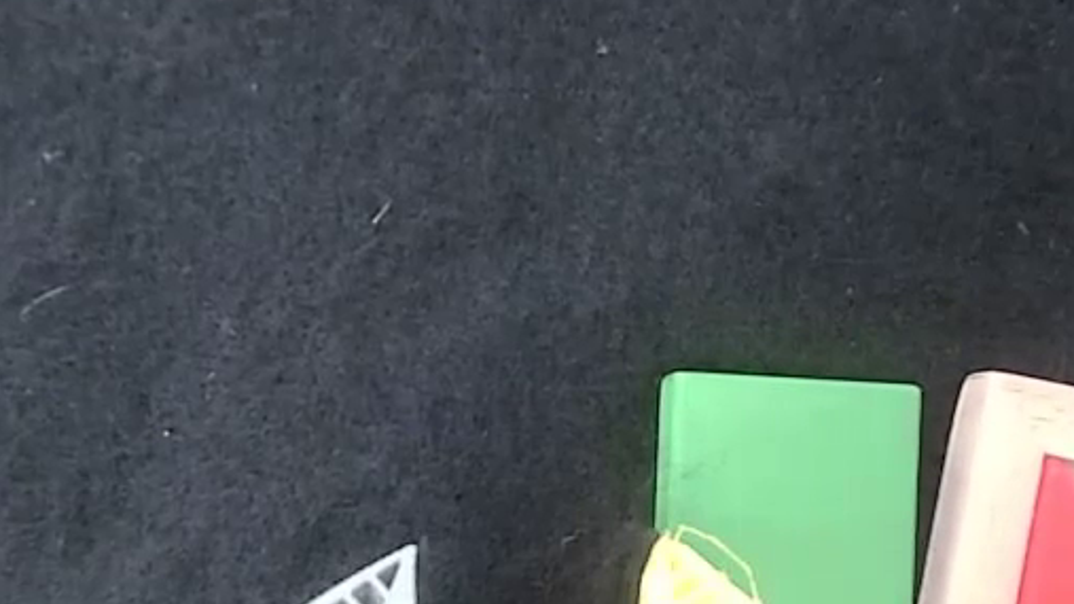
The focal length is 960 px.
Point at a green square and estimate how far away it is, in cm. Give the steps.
Location: (791, 496)
Edges: (656, 499), (918, 508)
Size in pixels = sqrt((918 - 656)^2 + (508 - 499)^2) = 262 px
Physical size: about 3.5 cm
Distance = focal length * physical size / size in pixels = 960 * 3.5 / 262 = 12.8 cm
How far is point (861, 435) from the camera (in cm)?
13.2
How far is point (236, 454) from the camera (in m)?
0.137
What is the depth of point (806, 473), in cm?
13.2
